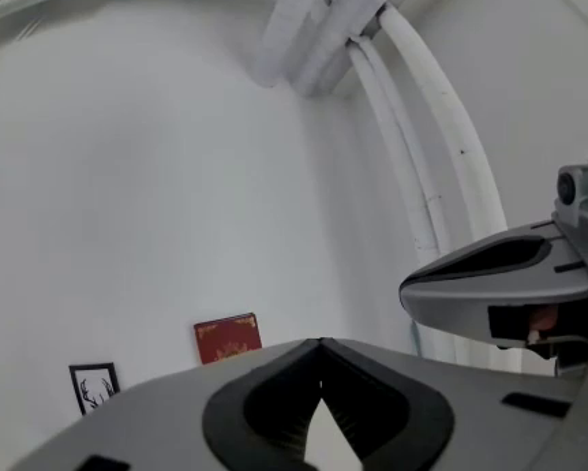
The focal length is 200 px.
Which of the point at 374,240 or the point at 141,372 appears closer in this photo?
the point at 141,372

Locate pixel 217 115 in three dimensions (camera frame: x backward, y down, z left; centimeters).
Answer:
(-72.5, -46.9, 30.7)

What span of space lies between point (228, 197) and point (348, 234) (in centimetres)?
47.5

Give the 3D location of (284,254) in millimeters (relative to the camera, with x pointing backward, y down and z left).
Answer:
(-695, 65, 33)

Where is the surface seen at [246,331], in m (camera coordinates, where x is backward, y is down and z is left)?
(-0.543, 0.266, 0.136)

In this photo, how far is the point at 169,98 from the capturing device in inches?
26.24

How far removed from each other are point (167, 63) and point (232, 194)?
731 mm

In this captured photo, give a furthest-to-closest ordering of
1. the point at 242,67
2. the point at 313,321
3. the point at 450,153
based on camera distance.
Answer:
the point at 242,67 → the point at 313,321 → the point at 450,153

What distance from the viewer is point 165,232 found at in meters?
0.577

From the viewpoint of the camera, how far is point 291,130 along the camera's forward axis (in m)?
0.831

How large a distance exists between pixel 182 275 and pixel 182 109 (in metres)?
0.614

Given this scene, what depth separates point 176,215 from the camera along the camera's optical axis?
1.971ft

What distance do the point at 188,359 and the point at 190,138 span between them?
2.365 ft

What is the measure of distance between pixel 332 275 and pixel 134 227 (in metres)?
0.673

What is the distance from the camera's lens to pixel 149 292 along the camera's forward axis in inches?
20.62

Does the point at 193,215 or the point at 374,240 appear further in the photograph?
the point at 374,240

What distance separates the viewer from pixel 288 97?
0.876 metres

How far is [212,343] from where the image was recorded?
50.6cm

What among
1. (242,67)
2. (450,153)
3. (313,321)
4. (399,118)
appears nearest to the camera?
(450,153)

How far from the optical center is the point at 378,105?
0.600 metres

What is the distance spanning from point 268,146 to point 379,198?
21.69 inches

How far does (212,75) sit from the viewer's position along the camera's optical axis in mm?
757

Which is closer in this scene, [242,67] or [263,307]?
[263,307]
